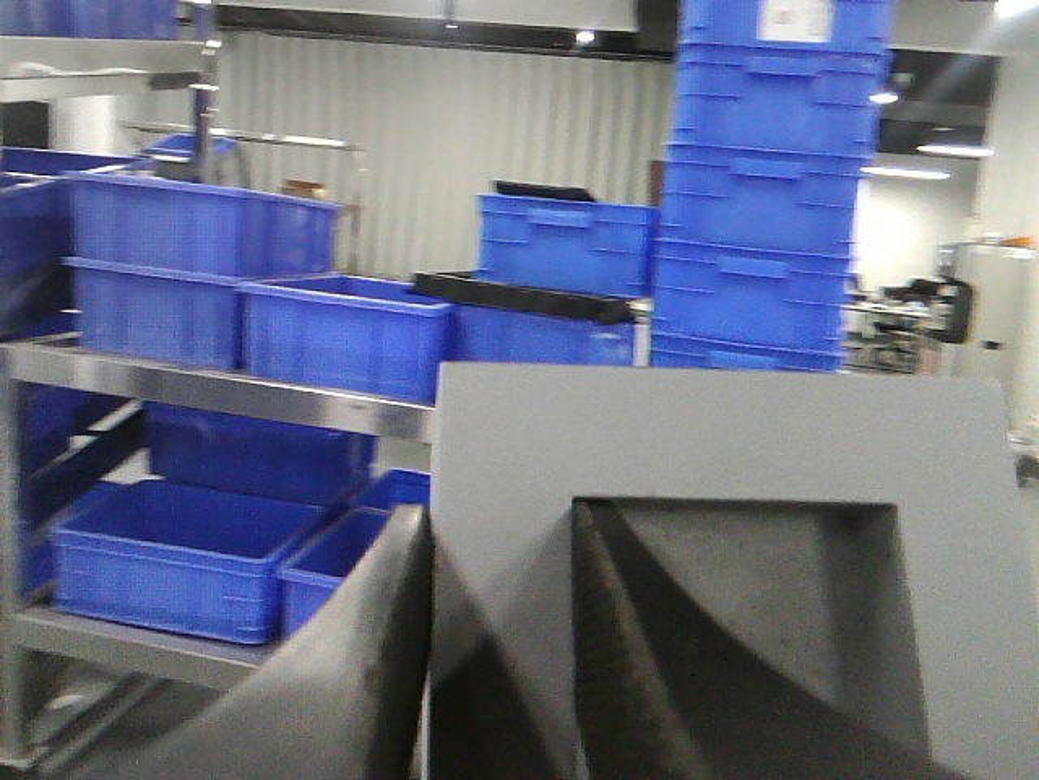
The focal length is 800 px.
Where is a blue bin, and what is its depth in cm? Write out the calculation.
Location: (168, 556)
Edges: (50, 536), (274, 574)
Size in pixels = sqrt((274 - 50)^2 + (574 - 536)^2) = 227 px
Physical size ≈ 42.8 cm
Distance from the camera = focal length * physical size / size in pixels = 800 * 42.8 / 227 = 150.8 cm
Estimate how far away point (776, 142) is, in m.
1.209
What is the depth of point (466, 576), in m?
0.115
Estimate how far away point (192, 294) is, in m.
1.480
